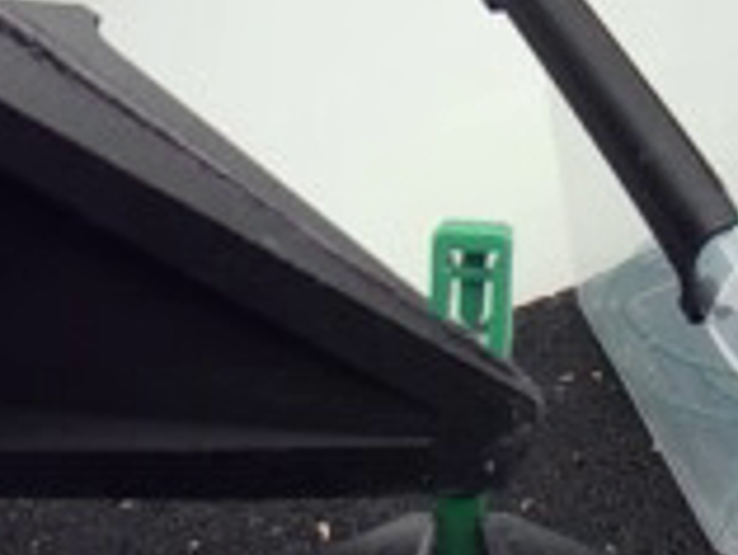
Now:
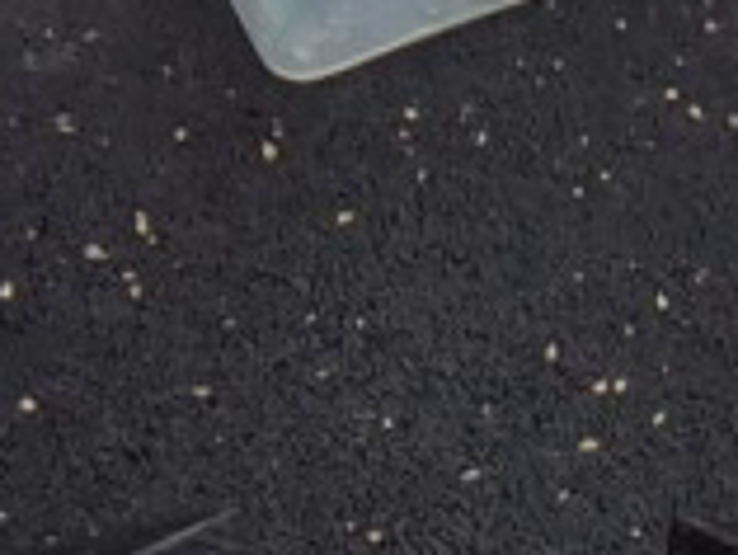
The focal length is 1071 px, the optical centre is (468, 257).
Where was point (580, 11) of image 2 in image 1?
out of view
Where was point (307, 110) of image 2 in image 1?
out of view
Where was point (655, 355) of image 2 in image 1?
out of view
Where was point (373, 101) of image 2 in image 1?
out of view
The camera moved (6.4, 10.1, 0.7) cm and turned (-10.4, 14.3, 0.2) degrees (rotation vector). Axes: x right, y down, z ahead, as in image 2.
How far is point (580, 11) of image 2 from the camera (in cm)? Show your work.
Same point in image 1: out of view, so can't triangulate
Depth ≈ 41.1 cm
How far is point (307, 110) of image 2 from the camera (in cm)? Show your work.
Same point in image 1: out of view, so can't triangulate
Depth ≈ 36.9 cm
